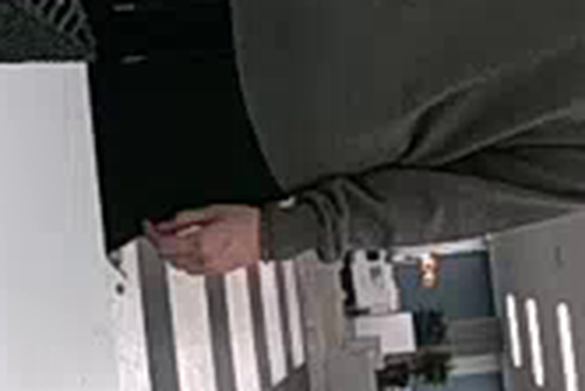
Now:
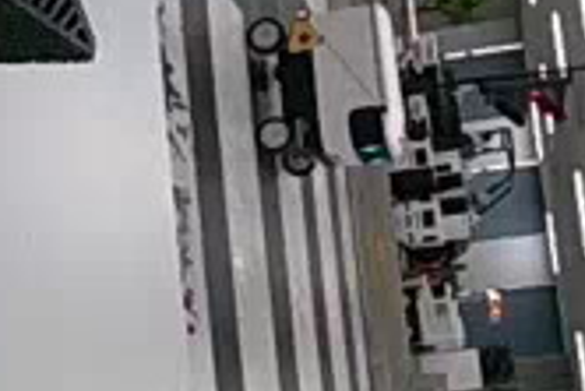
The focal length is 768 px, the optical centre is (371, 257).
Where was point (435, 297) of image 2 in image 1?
[369, 261]
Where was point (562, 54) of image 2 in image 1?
hidden
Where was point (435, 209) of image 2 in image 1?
hidden
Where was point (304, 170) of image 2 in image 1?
hidden
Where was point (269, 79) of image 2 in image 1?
hidden
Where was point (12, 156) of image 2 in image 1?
out of view
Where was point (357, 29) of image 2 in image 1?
out of view
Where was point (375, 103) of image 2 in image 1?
hidden
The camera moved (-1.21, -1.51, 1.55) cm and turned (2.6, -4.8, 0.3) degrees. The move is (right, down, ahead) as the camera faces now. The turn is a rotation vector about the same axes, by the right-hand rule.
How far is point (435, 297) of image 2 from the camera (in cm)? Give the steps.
Match in image 1: (369, 261)
Lens distortion: small
Without the rotation = (369, 261) rotated by (-2.6, 4.8, -0.3) degrees = (434, 296)
Shift in x = 434 - 435 = -1 px, too small to triangulate
Depth ≈ 952.4 cm
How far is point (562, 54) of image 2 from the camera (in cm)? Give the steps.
Match in image 1: hidden, so can't triangulate
Depth ≈ 940.9 cm
